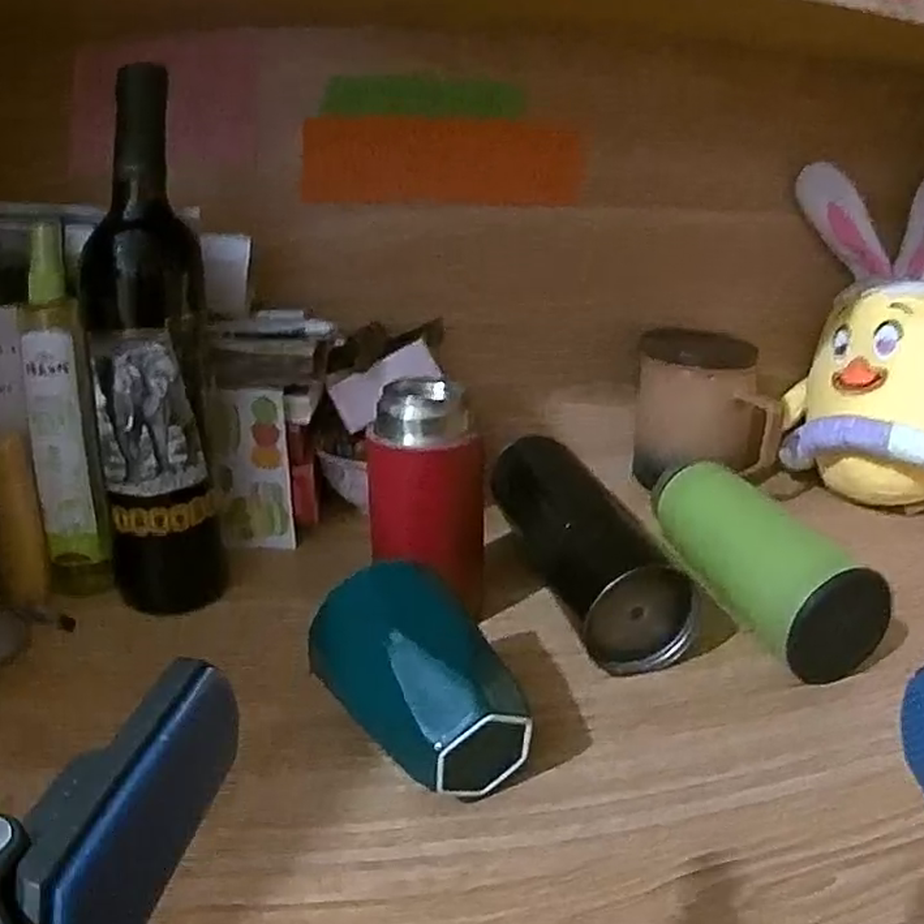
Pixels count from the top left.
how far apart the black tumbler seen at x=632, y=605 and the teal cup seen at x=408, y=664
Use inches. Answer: about 5.1 inches
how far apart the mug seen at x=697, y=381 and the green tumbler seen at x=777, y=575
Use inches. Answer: about 8.1 inches
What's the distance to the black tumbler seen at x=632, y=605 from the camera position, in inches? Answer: about 15.2 inches
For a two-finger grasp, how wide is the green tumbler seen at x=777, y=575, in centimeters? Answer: about 6.2 centimeters
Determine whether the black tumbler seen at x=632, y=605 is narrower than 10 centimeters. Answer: yep
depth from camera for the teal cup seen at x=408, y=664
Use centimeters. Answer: about 29.4 centimeters
